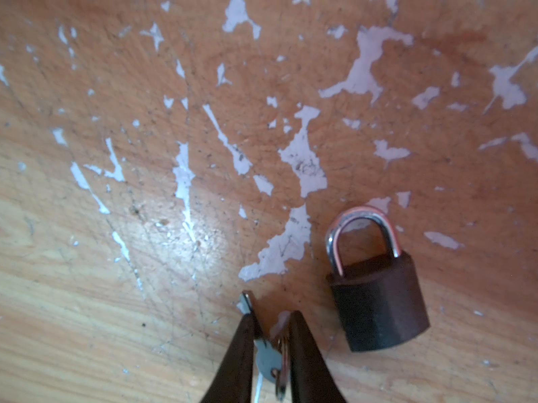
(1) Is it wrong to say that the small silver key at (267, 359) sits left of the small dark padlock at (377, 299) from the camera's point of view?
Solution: No.
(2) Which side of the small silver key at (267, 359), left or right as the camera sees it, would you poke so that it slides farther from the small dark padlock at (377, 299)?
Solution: Right.
